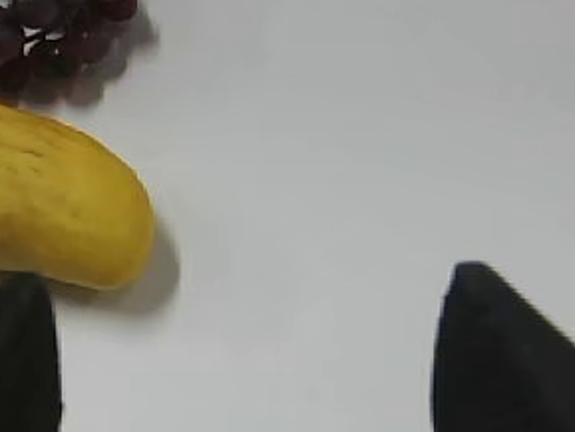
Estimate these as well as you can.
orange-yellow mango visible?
Yes.
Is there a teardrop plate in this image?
No.
